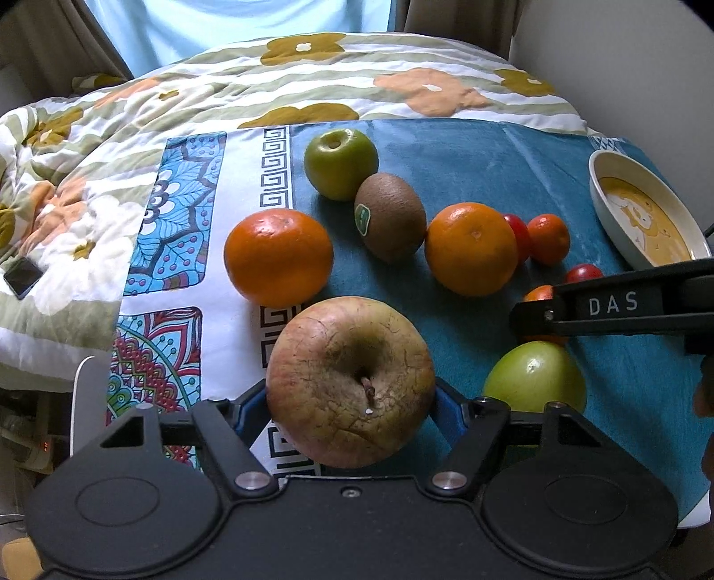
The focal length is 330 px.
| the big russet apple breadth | 66 mm |
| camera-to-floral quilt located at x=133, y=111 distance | 659 mm |
